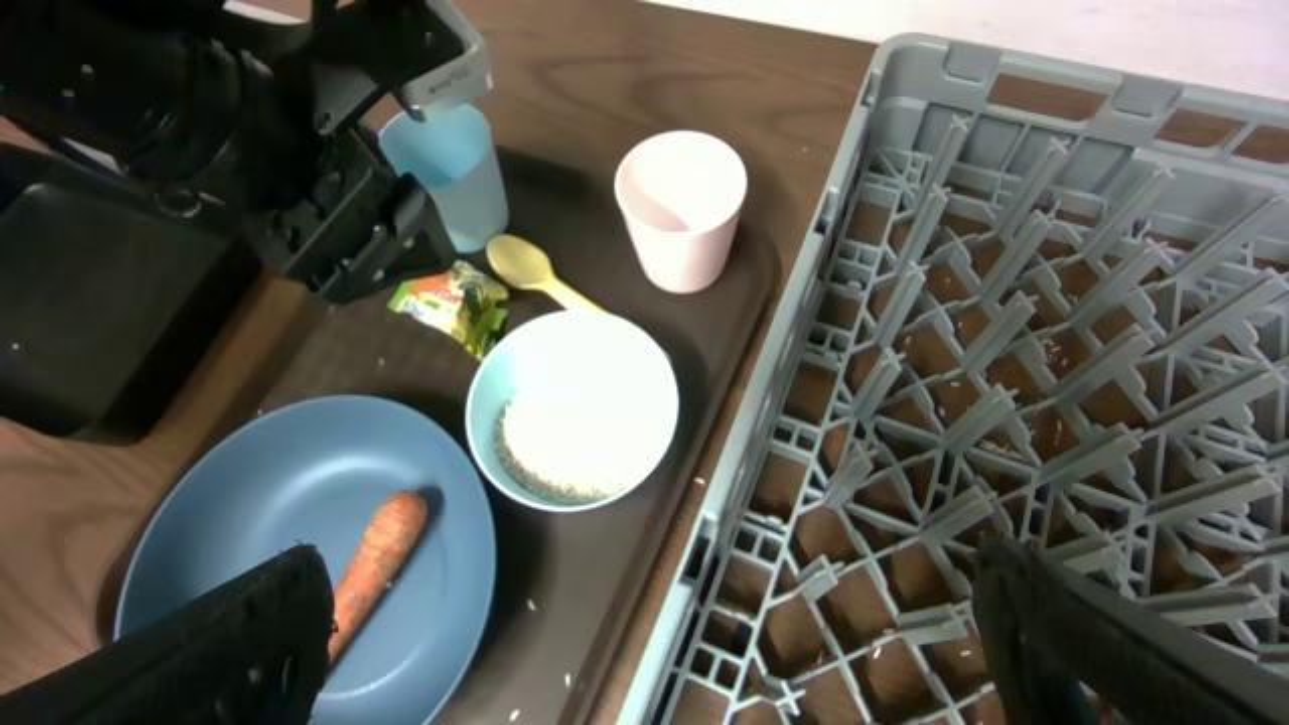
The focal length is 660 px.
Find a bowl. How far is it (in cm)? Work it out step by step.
Position in the image: (579, 363)
Edge pixels: (466, 410), (677, 410)
Apparent size = 677 - 466 = 211 px
True size ≈ 12.1 cm
Depth = focal length × true size / apparent size = 660 × 12.1 / 211 = 37.8 cm
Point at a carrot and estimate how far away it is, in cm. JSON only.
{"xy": [395, 524], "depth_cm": 36.6}
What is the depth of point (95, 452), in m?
0.439
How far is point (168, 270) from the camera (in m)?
0.499
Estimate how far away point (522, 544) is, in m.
0.381
